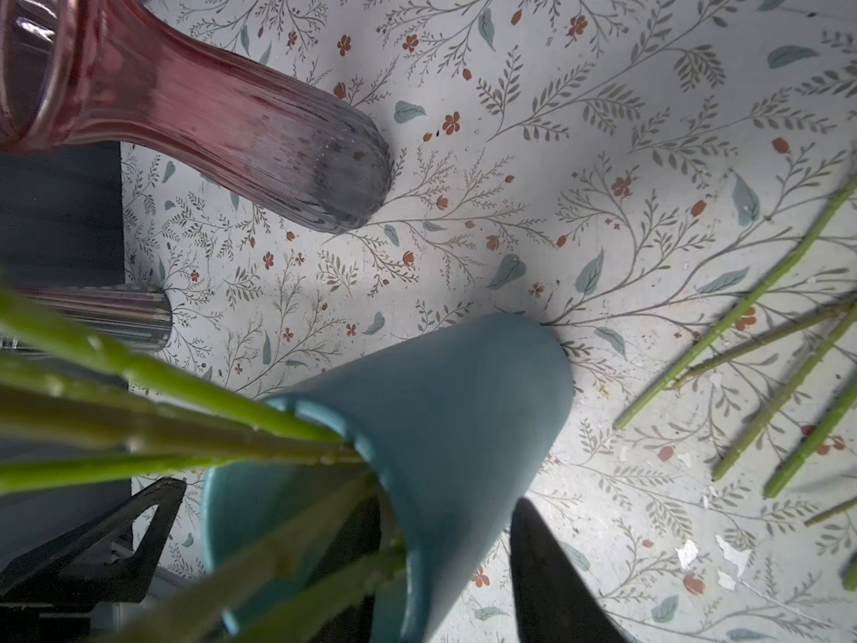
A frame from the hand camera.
Prompt: side-to-side offset of the thick green stem located at (658,384) from fingertips
Give it in centimeters. Format: JSON Positive means left.
Response: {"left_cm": -13.6}

Prompt: How much further along its pointing direction must the tool tip go to reach the level of the thick green stem located at (658,384)? Give it in centimeters. Format: JSON
Response: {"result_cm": 13.0}

